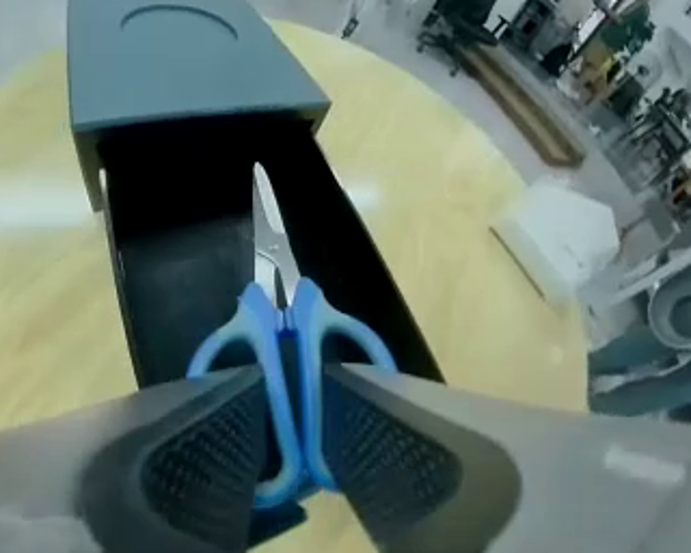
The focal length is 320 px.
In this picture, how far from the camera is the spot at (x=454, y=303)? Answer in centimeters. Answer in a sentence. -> From the viewpoint of this photo, the spot at (x=454, y=303) is 26.8 cm away.
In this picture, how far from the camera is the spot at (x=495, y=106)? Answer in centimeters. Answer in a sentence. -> From the viewpoint of this photo, the spot at (x=495, y=106) is 256.0 cm away.
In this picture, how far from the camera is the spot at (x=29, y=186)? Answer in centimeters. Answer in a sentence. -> From the viewpoint of this photo, the spot at (x=29, y=186) is 14.8 cm away.
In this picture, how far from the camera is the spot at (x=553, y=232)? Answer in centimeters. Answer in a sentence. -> From the viewpoint of this photo, the spot at (x=553, y=232) is 30.0 cm away.
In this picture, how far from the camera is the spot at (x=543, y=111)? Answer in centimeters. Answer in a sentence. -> From the viewpoint of this photo, the spot at (x=543, y=111) is 250.0 cm away.
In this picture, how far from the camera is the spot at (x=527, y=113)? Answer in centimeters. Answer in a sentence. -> From the viewpoint of this photo, the spot at (x=527, y=113) is 253.8 cm away.
